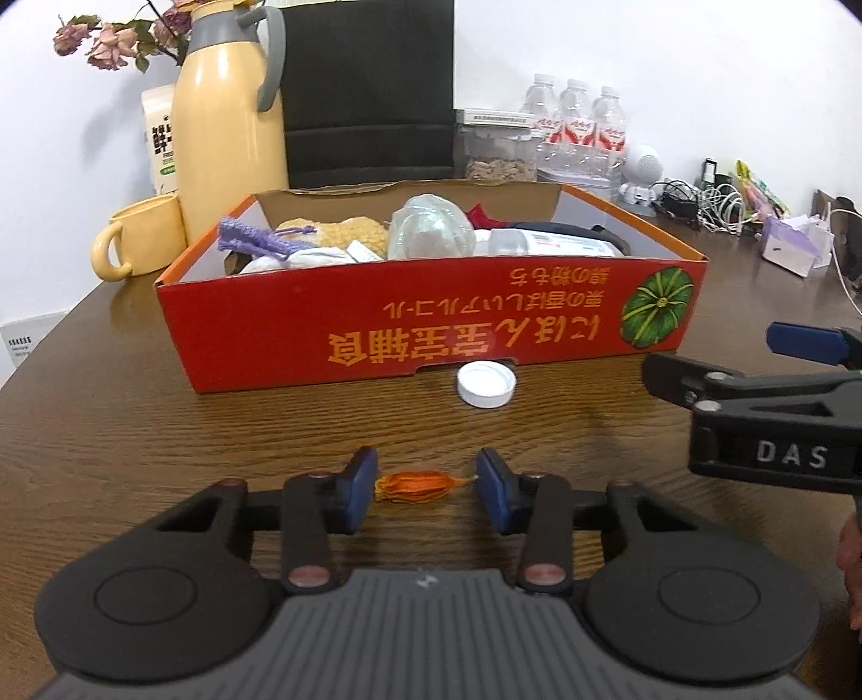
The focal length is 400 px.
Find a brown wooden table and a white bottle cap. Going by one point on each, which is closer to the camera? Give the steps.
Brown wooden table: at (108, 420), depth ~ 18.6 cm
White bottle cap: at (486, 383), depth ~ 20.7 cm
Depths: 18.6 < 20.7
Answer: brown wooden table
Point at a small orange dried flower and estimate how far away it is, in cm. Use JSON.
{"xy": [415, 487], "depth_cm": 15.3}
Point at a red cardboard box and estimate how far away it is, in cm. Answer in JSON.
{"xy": [431, 328], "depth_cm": 20.6}
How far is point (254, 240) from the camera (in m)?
0.172
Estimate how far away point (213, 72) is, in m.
0.301
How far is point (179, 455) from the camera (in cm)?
17.1
